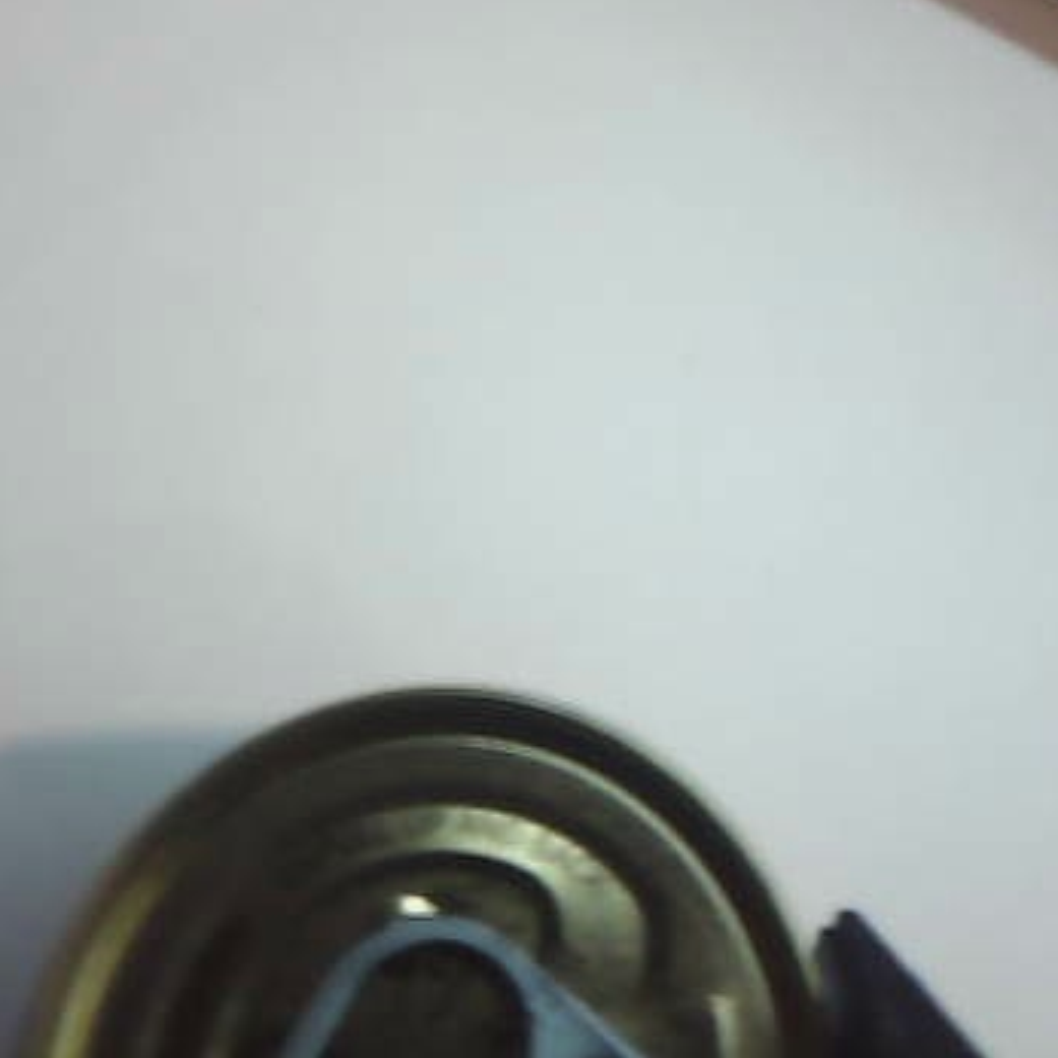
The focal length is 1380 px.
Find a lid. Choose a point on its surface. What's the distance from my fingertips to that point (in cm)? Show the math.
Where the fingertips would meet: at (394, 962), depth ≈ 9.6 cm
Lid: at (599, 913), depth ≈ 9.7 cm
Ahead = object depth - fingertip depth = 9.7 - 9.6 = 0.1 cm
Right of the fingertips ≈ 1.4 cm
Down from the fingertips ≈ -0.3 cm
Distance = √(ahead² + right² + down²) = √(0.1² + 1.4² + (-0.3)²) = 1.4 cm
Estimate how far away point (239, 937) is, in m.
0.10
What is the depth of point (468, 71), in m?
0.18
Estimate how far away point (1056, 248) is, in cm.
17.0
